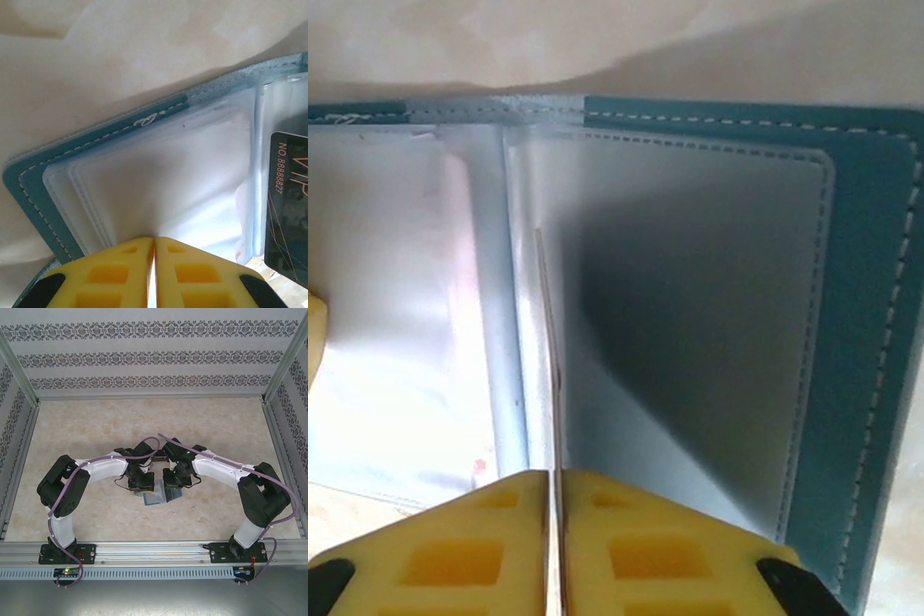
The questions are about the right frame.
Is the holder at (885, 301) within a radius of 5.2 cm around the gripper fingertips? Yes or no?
No.

